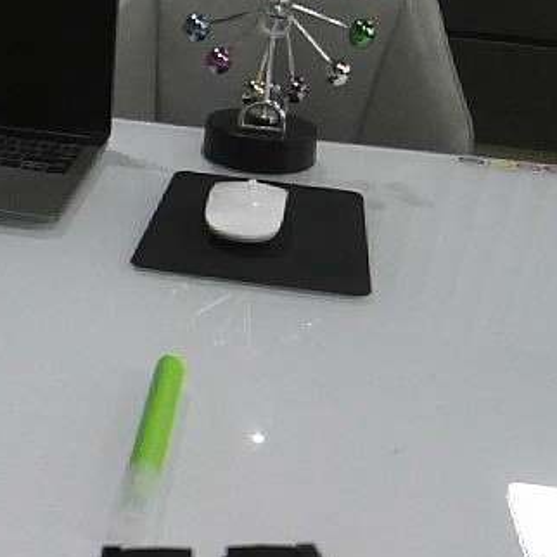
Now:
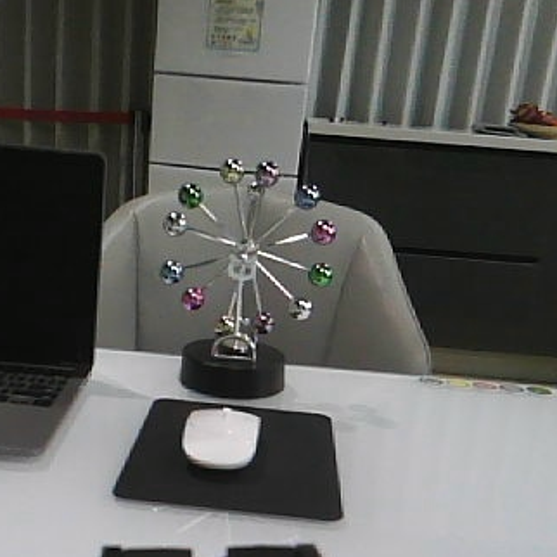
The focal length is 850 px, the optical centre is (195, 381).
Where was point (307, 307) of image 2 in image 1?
[344, 71]
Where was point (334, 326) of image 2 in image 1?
[372, 98]
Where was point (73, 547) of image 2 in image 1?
[92, 316]
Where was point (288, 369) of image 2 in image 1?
[319, 144]
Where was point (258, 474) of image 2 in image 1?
[284, 249]
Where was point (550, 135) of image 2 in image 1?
out of view
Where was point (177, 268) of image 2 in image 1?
[202, 23]
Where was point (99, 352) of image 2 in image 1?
[116, 121]
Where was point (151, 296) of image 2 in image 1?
[172, 62]
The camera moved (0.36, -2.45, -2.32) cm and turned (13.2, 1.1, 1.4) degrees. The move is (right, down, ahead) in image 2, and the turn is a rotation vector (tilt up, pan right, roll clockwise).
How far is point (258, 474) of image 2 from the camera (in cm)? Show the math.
In image 1: (284, 249)
Lens distortion: small
Corrected for the turn = (284, 249) rotated by (-13.2, -1.1, -1.4) degrees = (266, 444)
Disparity in y = 444 - 474 = -30 px
Pixels from centre = 444 - 381 = 63 px
Depth = (focal length × move down - pixels from centre × move ahead) / disparity = (850 × (-2.45) - 63 × (-2.32)) / (-30) = (-2082.5 - (-146.16)) / (-30) = -1936.34 / (-30) = 64.5 cm
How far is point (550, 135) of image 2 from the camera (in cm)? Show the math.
In image 1: out of view, so can't triangulate
Depth ≈ 325.6 cm
